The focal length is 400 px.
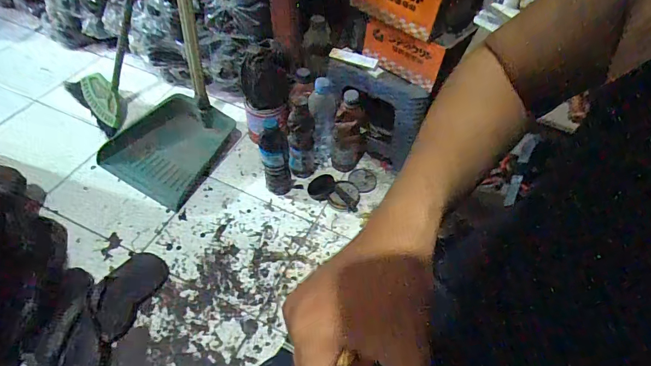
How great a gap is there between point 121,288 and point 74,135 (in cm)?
47.6

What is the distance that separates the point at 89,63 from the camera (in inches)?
49.84

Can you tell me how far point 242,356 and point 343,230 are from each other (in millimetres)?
328

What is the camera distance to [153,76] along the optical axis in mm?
1159

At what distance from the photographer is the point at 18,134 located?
1.03 m

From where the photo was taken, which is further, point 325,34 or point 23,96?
point 23,96

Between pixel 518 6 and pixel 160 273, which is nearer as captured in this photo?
pixel 518 6

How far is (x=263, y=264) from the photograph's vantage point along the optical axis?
844 mm

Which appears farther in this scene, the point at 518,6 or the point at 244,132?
the point at 244,132

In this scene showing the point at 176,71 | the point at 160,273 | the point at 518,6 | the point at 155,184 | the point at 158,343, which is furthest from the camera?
the point at 176,71

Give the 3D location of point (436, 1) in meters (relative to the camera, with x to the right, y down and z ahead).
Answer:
(0.191, -0.312, 0.682)

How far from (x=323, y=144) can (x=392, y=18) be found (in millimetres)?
320

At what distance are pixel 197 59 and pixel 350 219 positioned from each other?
0.52 metres

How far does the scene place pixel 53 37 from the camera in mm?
1230

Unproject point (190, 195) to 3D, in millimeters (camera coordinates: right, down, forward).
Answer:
(-311, 29, 929)

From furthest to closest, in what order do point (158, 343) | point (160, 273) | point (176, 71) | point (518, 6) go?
point (176, 71)
point (160, 273)
point (158, 343)
point (518, 6)

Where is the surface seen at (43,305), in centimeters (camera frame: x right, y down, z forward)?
(-50.8, 21.9, 73.1)

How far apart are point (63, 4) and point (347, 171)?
3.067ft

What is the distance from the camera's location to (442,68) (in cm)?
76.8

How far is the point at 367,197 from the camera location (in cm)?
93.3

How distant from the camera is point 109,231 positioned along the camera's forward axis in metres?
0.87

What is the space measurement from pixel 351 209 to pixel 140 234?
0.46 m

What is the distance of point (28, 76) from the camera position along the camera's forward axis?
1.17 meters
